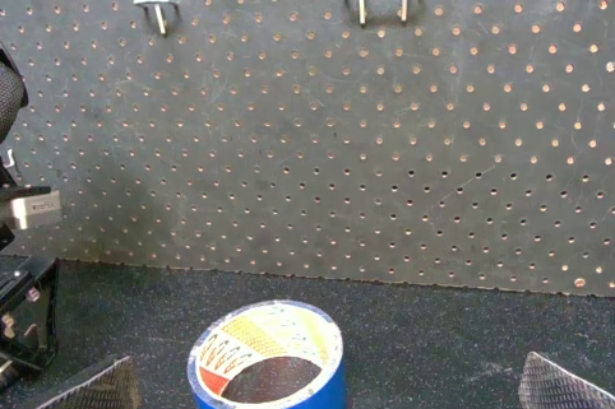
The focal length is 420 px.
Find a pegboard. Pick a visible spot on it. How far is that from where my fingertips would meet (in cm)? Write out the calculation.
Where the fingertips would meet: pixel (330, 361), depth ≈ 9.9 cm
Pegboard: pixel (482, 145), depth ≈ 31.2 cm
Ahead = object depth − fingertip depth = 31.2 − 9.9 = 21.3 cm
Right of the fingertips ≈ 11.5 cm
Down from the fingertips ≈ -9.6 cm
Distance = √(ahead² + right² + down²) = √(21.3² + 11.5² + (-9.6)²) = 26.0 cm
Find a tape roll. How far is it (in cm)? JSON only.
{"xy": [264, 362], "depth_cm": 30.4}
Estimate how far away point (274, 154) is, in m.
0.346
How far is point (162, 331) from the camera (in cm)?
33.8
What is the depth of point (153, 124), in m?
0.355
